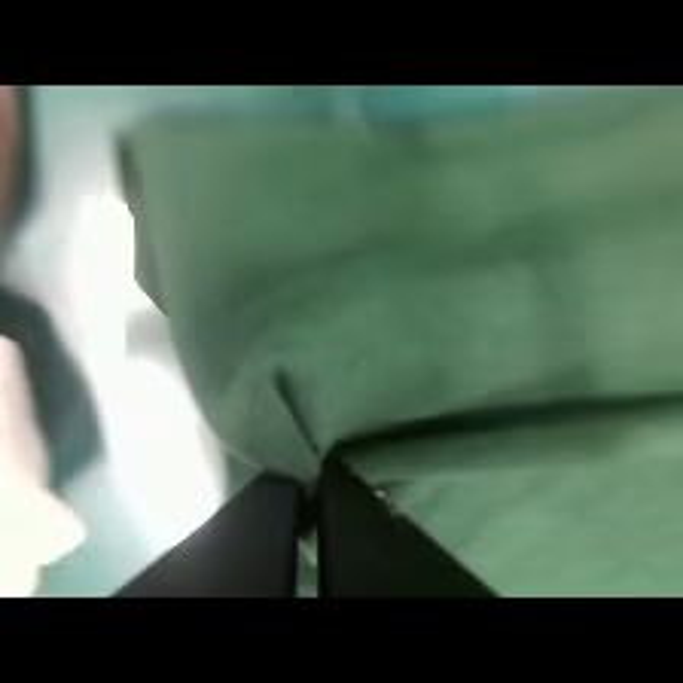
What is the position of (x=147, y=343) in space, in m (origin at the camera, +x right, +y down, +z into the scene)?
(-0.054, -0.003, 0.231)

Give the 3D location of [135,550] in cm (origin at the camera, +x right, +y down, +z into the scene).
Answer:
(-6.1, 6.6, 24.4)

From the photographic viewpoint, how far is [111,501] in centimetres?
24.0

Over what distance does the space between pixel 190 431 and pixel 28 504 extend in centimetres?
5.3

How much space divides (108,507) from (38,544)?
0.080 ft

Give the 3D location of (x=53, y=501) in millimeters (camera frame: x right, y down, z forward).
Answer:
(-82, 46, 226)

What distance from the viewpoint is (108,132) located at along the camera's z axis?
21.8cm

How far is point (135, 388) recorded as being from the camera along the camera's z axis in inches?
9.22

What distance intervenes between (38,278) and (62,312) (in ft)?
0.041

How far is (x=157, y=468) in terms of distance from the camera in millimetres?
240

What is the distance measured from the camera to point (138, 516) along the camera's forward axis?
0.242 metres

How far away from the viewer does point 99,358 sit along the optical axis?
0.231 metres

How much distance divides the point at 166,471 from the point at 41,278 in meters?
0.073

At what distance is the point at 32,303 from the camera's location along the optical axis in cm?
22.6

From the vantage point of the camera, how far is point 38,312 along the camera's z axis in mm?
227

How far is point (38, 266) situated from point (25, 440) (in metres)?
0.053

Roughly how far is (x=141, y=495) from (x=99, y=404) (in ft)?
0.110

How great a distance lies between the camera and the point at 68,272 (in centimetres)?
22.5
